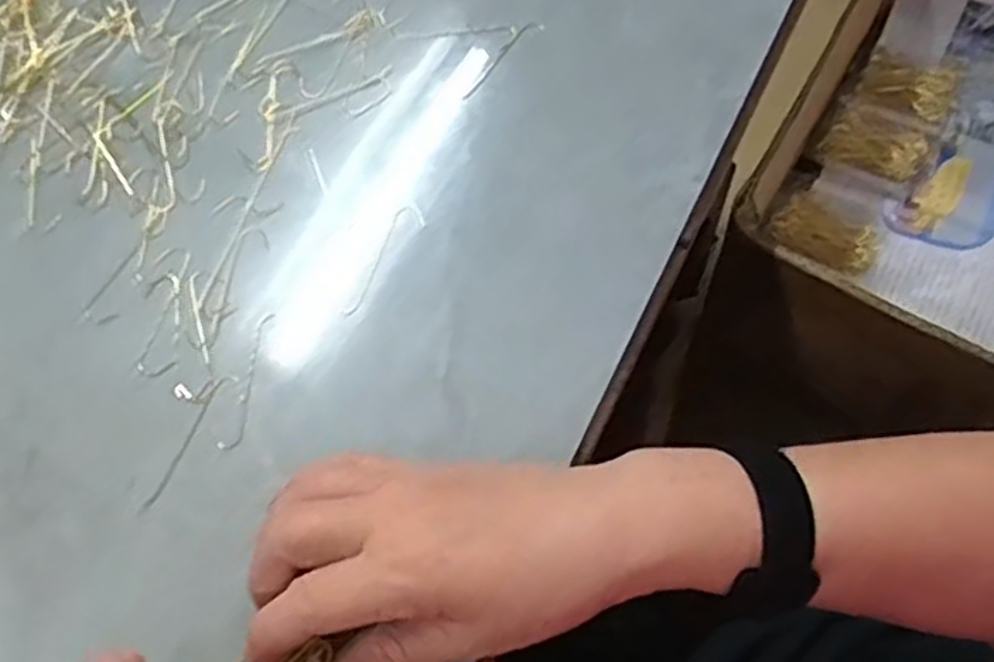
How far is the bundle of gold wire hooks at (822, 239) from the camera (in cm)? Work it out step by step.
Endpoints: (771, 215), (875, 262)
Physical size ≈ 8.1 cm
Size in the image = √((875 - 771)² + (262 - 215)²) = 114 px
Focal length ≈ 890 px
Distance from the camera = focal length · physical size / size in the image = 890 · 8.1 / 114 = 63.2 cm
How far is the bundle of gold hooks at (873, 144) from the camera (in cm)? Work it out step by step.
Endpoints: (825, 131), (929, 158)
Physical size ≈ 8.0 cm
Size in the image = √((929 - 825)² + (158 - 131)²) = 107 px
Distance from the camera = focal length · physical size / size in the image = 890 · 8.0 / 107 = 66.5 cm
